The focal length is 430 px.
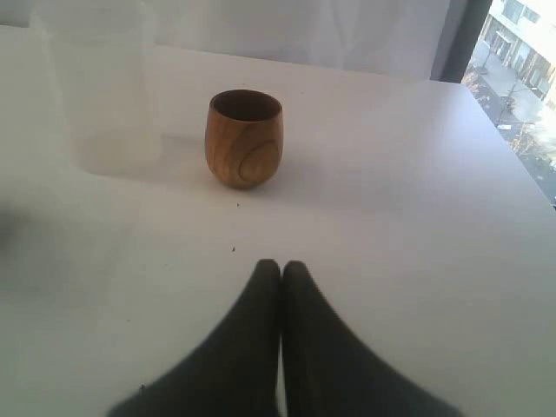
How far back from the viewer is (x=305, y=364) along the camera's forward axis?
0.071 metres

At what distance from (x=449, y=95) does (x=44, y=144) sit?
577 millimetres

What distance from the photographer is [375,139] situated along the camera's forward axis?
1.782 ft

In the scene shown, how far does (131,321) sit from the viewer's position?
0.295 meters

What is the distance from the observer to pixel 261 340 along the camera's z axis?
77mm

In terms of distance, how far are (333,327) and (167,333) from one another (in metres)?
0.234

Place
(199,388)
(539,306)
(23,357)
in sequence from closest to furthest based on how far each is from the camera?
(199,388) → (23,357) → (539,306)

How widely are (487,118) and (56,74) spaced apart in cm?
55.9

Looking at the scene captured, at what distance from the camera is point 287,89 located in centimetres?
64.3

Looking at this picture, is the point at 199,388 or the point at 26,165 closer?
the point at 199,388

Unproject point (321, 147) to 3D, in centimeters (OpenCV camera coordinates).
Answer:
(5.3, -5.1, 51.4)

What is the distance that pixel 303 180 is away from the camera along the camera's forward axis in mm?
454

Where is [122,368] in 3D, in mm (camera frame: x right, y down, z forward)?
(-95, 111, 267)

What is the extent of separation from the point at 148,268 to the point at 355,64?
541 millimetres

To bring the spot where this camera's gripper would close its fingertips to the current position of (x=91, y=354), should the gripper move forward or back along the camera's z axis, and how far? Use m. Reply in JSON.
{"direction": "forward", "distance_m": 0.153}

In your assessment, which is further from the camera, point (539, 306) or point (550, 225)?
point (550, 225)

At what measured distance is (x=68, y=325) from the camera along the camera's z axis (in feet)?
0.946

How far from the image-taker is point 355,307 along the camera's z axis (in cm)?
32.3

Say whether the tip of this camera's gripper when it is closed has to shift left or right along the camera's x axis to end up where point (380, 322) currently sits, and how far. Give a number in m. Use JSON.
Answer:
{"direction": "right", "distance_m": 0.074}

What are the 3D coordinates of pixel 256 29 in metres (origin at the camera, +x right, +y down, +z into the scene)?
(-0.033, -0.264, 0.709)

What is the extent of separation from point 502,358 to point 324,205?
0.632ft

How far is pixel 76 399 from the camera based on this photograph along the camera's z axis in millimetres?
250

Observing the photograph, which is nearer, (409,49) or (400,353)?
(400,353)

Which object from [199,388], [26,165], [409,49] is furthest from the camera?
[409,49]

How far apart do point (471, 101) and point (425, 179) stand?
271mm

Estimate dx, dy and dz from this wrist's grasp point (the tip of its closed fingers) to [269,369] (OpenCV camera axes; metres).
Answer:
(-0.003, -0.005, -0.051)

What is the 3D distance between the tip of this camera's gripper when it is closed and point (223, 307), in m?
0.202
